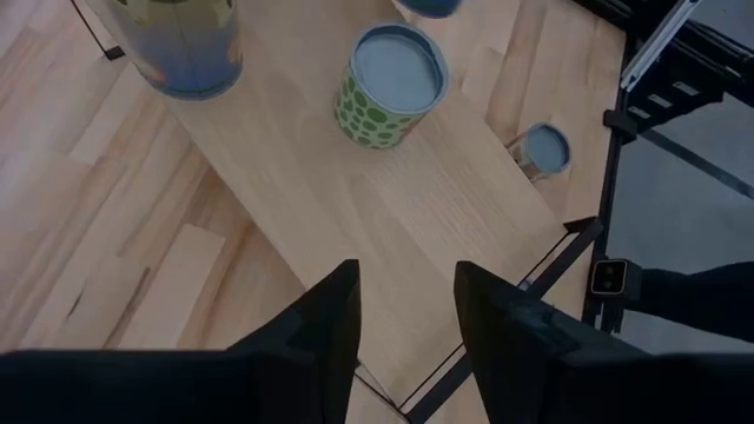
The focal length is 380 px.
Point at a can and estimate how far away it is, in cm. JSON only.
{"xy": [394, 87], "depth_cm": 23.7}
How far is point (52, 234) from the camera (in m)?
0.334
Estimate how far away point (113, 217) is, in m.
0.351
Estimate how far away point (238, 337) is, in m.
0.360
